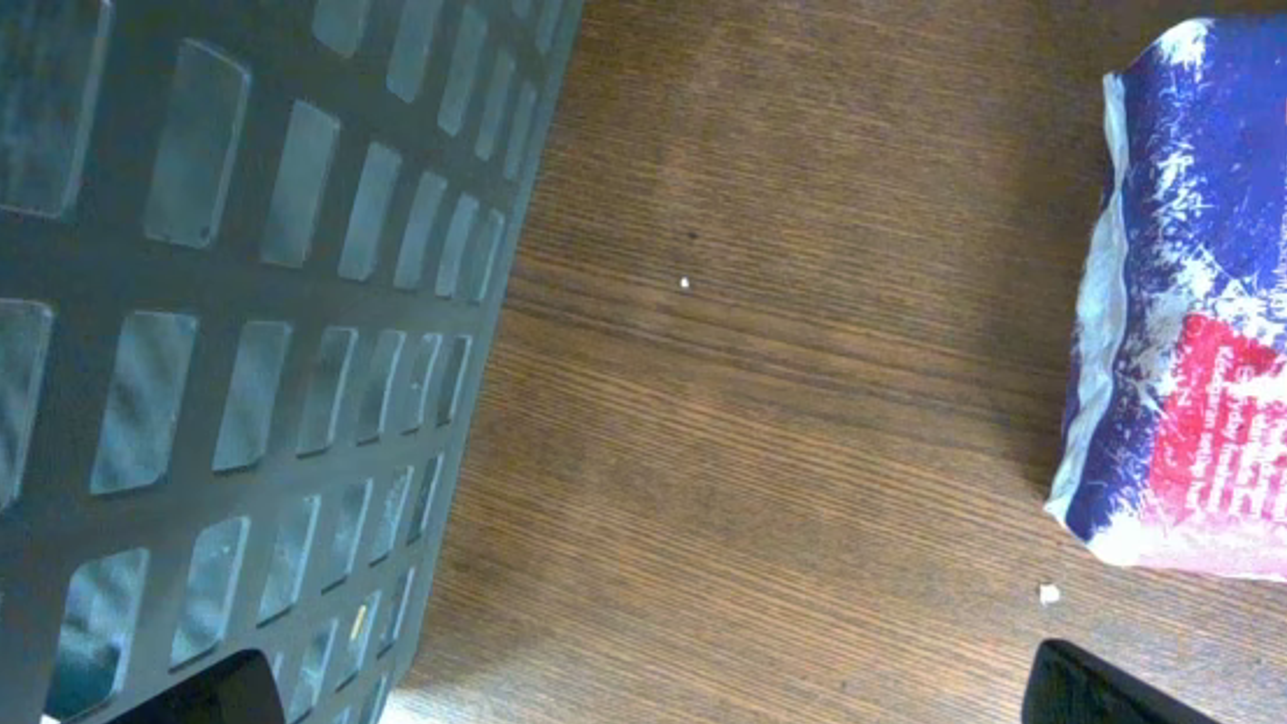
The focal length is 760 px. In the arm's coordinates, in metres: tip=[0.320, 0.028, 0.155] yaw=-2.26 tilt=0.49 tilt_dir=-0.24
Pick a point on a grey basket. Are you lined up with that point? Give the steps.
Grey basket: at (224, 175)
Where the gripper would land: (766, 512)
Error right in the picture ≈ -0.067 m
Error up in the picture ≈ 0.069 m
Picture right, in the arm's axes = (cos(yaw), sin(yaw)) = (cos(-2.26), sin(-2.26)) = (-0.636, -0.772)
Picture up, in the arm's axes = (-sin(yaw), cos(yaw)) = (0.772, -0.636)
Move = error right · picture right + error up · picture up = -0.067 · (-0.636, -0.772) + 0.069 · (0.772, -0.636) = (0.096, 0.008) m
Target = tip + move = (0.320, 0.028) + (0.096, 0.008) = (0.416, 0.036) m
Length of the move = √(0.096² + 0.008²) = 0.096 m
Lined up (within 0.02 m)? 0.096 ≥ 0.02, so no
